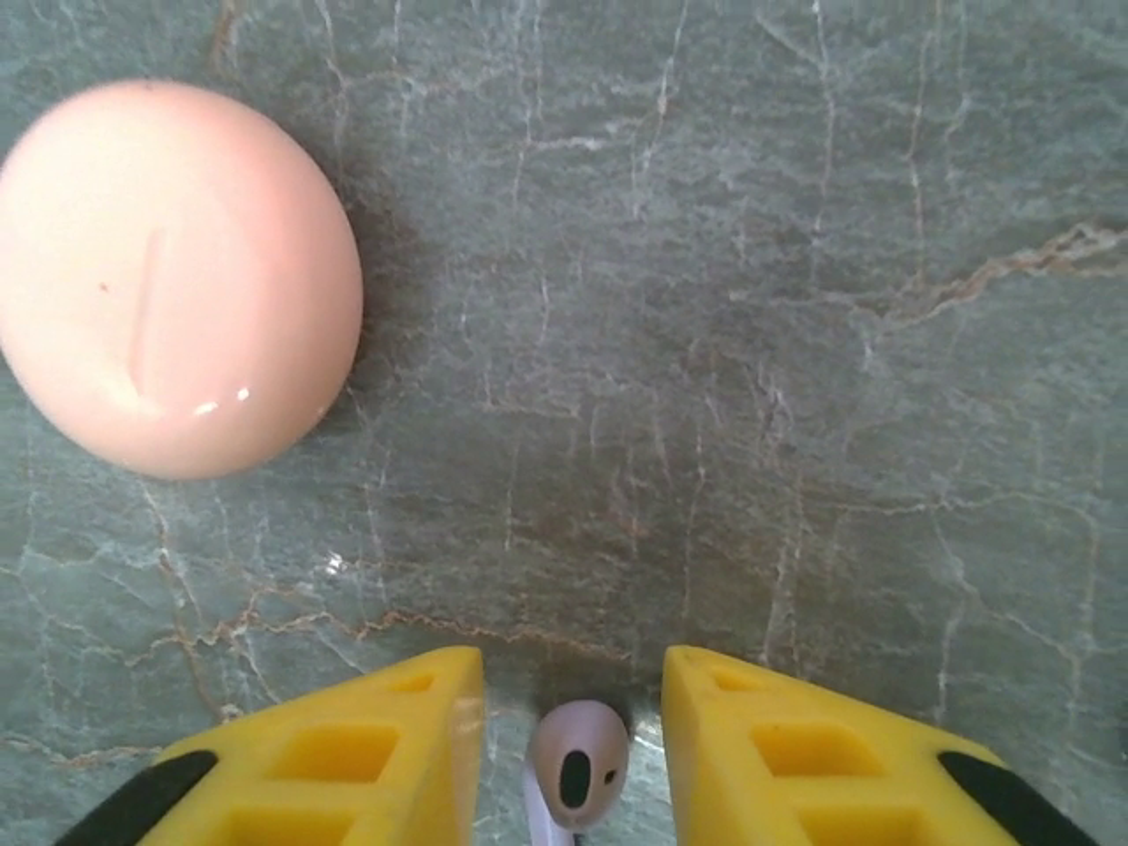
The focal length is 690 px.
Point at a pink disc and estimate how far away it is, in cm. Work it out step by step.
Pixel: (178, 272)
Edge pixels: (181, 83), (181, 478)
Size in pixels = 478 − 83 = 395 px
Physical size ≈ 4.8 cm
Depth = focal length × physical size / size in pixels = 690 × 4.8 / 395 = 8.4 cm
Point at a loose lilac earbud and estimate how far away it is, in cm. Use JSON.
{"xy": [580, 764], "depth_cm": 8.4}
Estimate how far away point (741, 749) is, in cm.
6.4
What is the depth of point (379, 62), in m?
0.09
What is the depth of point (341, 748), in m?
0.07
